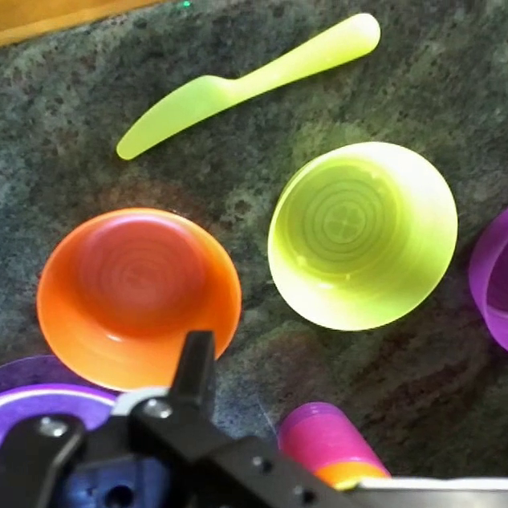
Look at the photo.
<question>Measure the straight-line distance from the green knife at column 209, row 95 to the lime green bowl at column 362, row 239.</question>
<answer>about 14.0 cm</answer>
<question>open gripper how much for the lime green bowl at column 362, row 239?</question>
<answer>about 11.9 cm</answer>
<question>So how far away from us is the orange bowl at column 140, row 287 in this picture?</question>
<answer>about 39.4 cm</answer>
